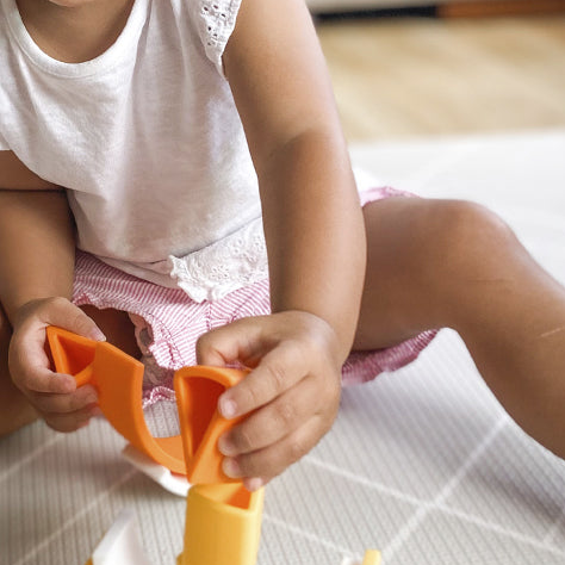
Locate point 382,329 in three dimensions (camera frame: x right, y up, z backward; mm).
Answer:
(57, -27, -671)

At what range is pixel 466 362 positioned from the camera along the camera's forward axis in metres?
0.78

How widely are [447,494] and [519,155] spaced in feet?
2.08

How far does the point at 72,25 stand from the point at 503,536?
36 cm

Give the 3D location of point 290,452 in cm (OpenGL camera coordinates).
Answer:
(0, -7, -47)

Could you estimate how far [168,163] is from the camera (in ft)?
2.15

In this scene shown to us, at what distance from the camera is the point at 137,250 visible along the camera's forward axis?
0.68 metres

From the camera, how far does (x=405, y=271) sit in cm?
64

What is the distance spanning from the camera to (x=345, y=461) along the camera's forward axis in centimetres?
67

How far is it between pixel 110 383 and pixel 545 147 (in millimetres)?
827

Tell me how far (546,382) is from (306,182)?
0.17 m

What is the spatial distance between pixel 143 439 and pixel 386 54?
127cm

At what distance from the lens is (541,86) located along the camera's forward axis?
4.97ft

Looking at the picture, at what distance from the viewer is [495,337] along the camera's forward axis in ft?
2.06

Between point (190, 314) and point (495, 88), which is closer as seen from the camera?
point (190, 314)

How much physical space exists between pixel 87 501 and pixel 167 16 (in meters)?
0.27

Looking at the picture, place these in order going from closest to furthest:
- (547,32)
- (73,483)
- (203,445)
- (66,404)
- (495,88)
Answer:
(203,445), (66,404), (73,483), (495,88), (547,32)

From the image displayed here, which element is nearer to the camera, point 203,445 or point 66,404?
point 203,445

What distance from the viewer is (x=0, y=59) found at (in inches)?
25.1

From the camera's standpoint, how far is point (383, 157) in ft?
3.93

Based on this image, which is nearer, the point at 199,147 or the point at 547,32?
the point at 199,147

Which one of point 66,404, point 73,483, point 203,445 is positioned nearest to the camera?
point 203,445

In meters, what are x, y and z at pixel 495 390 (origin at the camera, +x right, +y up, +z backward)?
(0.12, -0.06, -0.65)
